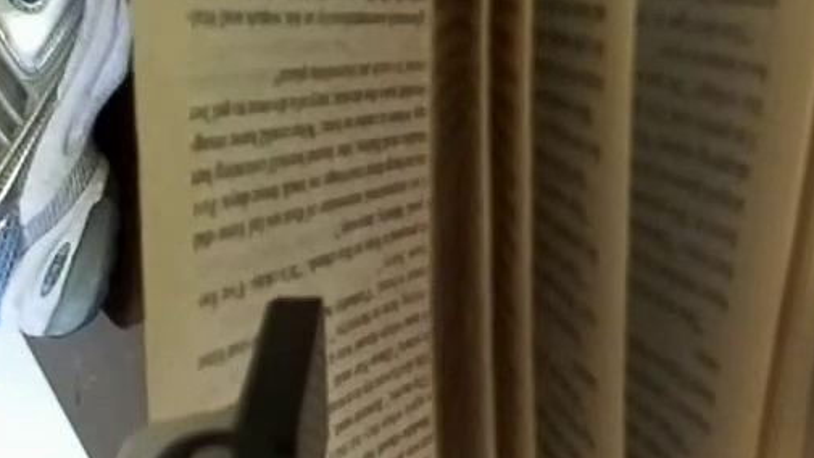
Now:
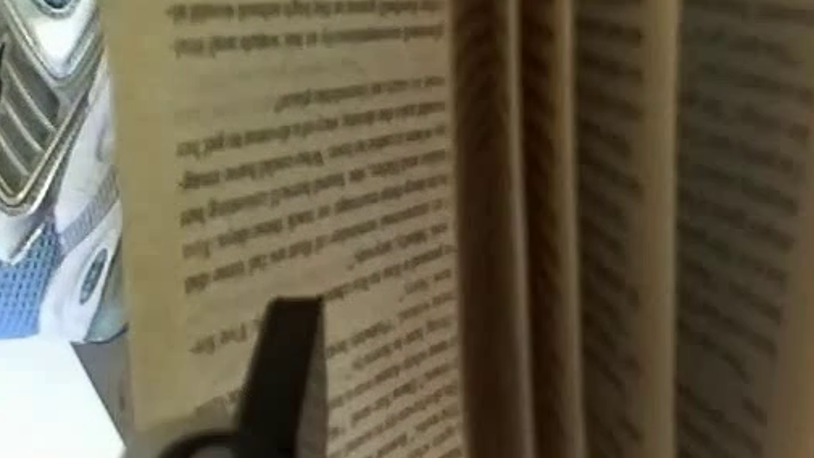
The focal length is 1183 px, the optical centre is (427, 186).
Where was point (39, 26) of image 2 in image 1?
[11, 20]
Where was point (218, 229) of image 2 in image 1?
[223, 190]
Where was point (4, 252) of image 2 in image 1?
out of view
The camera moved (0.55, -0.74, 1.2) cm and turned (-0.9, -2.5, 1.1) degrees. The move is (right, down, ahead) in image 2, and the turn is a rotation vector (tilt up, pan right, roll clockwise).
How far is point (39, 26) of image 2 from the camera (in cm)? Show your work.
Same point in image 1: (11, 20)
Lens distortion: small
Without the rotation = (11, 20) rotated by (0.9, 2.5, -1.1) degrees = (64, 11)
Disparity in x = 64 - 39 = 25 px
Pixels from centre = 64 - 427 = -363 px
Depth = (focal length × move right - pixels from centre × move ahead) / disparity = (1183 × 0.55 - (-363) × 1.2) / 25 = (650.65 - (-435.6)) / 25 = 1086.25 / 25 = 43.5 cm
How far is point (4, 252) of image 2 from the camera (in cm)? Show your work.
Same point in image 1: out of view, so can't triangulate
Depth by eye ≈ 46.7 cm
